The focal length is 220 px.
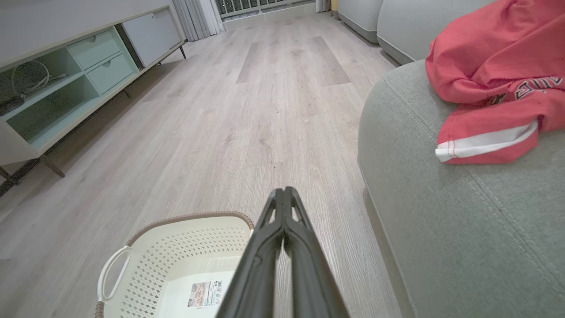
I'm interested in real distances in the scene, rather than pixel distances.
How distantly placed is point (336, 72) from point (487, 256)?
1.41 m

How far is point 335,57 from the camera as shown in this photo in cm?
166.0

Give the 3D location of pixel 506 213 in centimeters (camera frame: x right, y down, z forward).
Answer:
(20.2, 4.8, 19.1)

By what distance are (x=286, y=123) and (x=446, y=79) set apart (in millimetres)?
822

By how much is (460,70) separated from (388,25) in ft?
4.32

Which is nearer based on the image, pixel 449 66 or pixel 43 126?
pixel 449 66

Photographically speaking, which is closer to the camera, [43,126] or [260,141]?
[260,141]

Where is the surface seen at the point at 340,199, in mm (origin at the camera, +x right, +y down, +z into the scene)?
(176, 120, 664)

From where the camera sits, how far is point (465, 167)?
0.24 meters

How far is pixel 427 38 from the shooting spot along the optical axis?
0.92 meters

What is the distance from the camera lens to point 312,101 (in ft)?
3.90

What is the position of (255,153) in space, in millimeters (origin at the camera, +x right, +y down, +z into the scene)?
(-109, -27, 922)

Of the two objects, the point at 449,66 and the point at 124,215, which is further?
the point at 124,215

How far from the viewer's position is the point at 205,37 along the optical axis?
11.820ft

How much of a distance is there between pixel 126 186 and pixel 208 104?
70.5cm

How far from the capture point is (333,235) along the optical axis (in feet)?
1.90

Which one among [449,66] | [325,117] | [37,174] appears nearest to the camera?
[449,66]

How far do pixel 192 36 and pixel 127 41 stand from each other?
86.86 inches

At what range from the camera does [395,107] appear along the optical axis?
38.0 centimetres

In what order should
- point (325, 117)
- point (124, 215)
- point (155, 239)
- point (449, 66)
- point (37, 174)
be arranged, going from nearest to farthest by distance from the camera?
point (449, 66) < point (155, 239) < point (124, 215) < point (325, 117) < point (37, 174)

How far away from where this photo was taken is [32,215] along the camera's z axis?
2.965 ft

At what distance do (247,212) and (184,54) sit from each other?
2584mm

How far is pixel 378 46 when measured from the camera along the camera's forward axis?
1.67 m
